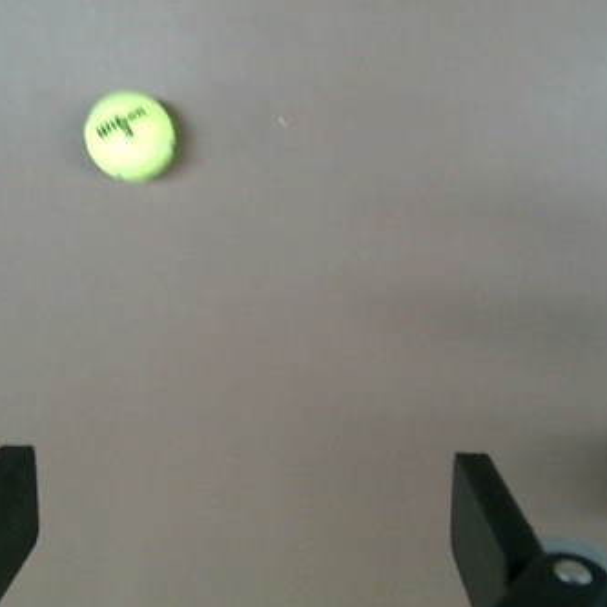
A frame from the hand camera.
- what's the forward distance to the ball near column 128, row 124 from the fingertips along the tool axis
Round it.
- 0.38 m.
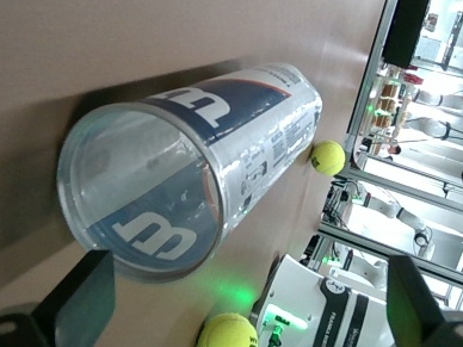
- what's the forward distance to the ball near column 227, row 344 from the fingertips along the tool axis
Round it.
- 0.30 m.
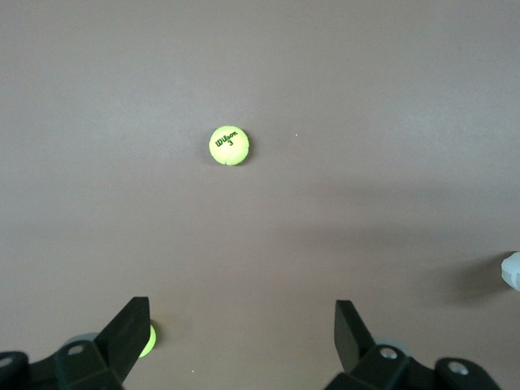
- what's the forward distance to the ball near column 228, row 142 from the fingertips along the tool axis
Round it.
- 0.37 m.
